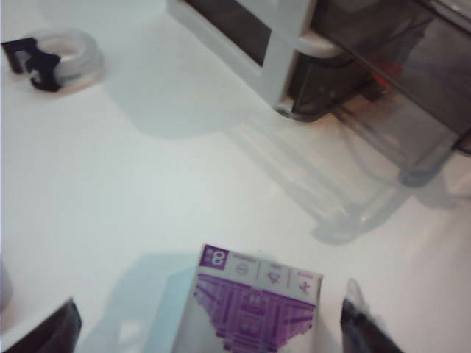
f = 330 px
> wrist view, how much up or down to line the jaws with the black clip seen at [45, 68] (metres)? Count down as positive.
-0.037
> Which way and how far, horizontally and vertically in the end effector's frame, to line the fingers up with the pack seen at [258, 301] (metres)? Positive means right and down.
(0.016, 0.027)
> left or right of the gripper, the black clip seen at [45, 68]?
left
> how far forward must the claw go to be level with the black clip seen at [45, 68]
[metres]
0.153
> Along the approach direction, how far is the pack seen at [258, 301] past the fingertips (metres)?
0.027
